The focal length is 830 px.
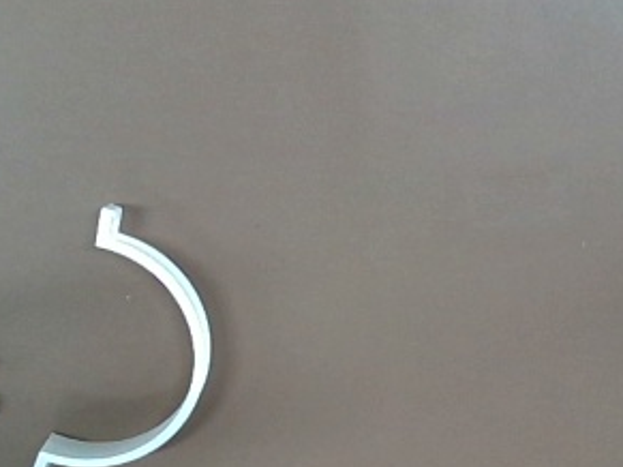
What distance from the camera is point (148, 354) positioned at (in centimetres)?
57.2

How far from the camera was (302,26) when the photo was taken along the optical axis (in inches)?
21.07

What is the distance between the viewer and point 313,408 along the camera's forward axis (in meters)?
0.57

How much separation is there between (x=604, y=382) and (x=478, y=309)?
4.10 inches

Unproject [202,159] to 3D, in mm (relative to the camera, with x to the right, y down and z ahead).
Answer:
(-70, -48, 550)

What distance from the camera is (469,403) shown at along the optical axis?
0.57 m

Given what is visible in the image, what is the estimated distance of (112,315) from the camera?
56.9cm

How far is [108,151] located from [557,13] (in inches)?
11.96

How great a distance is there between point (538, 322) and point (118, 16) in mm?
341

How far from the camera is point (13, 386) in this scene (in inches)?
22.78

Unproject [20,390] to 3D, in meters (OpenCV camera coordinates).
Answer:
(-0.200, 0.109, 0.579)

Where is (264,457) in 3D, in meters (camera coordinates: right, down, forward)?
(-0.032, 0.157, 0.580)

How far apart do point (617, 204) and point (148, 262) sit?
1.030ft

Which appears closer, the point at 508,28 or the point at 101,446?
the point at 508,28

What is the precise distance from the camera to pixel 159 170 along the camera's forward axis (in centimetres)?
55.3

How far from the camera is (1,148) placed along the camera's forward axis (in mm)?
555

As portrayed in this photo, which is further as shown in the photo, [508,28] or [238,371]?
[238,371]

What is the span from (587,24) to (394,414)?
0.950 feet

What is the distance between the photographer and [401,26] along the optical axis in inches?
20.97

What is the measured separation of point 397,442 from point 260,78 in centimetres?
26.5

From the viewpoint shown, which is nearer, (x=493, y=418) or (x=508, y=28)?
(x=508, y=28)
